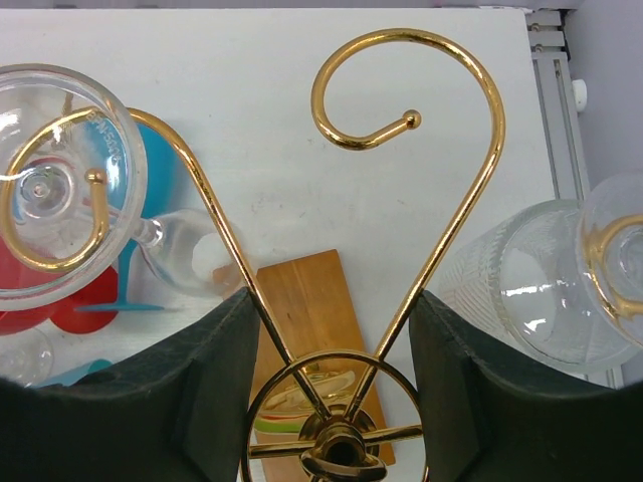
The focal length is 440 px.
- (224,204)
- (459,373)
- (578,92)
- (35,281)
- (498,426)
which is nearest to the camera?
(498,426)

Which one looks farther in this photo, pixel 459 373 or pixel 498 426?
pixel 459 373

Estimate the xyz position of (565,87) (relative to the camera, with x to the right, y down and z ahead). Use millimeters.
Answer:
(306, -193, 529)

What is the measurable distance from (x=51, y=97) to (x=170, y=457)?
0.106 metres

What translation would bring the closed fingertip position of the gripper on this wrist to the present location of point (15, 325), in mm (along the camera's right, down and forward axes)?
(-209, 39, 151)

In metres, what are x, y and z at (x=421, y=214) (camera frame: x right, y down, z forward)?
(0.110, -0.029, 0.473)

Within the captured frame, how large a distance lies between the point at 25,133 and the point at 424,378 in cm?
13.0

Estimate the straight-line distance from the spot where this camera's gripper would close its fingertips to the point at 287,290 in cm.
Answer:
28.7

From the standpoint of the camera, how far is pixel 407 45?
51.1 centimetres

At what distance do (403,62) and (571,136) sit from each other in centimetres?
22.5

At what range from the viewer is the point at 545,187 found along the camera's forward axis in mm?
485

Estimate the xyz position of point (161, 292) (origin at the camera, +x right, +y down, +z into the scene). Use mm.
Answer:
(-161, 52, 447)

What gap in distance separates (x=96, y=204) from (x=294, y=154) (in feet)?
1.204

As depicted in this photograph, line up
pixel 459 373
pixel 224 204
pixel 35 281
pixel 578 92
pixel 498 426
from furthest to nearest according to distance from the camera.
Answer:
pixel 578 92
pixel 224 204
pixel 35 281
pixel 459 373
pixel 498 426

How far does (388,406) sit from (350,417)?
0.323 metres

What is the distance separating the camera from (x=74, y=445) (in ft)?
0.168

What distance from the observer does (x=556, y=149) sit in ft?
1.667

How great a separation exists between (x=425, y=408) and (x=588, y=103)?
559 millimetres

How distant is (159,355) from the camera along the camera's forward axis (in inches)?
3.45

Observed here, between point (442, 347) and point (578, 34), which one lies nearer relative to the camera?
point (442, 347)

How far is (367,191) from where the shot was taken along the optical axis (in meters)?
0.475

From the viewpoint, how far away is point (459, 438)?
0.084 metres

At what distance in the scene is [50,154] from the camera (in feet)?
0.410

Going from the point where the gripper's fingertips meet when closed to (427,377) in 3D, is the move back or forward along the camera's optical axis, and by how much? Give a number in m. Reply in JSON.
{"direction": "back", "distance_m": 0.034}

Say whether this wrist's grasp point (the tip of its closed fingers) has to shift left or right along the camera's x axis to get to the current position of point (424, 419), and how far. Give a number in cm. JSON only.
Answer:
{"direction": "right", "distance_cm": 2.4}

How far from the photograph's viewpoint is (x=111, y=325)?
0.440 metres

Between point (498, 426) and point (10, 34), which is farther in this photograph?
point (10, 34)
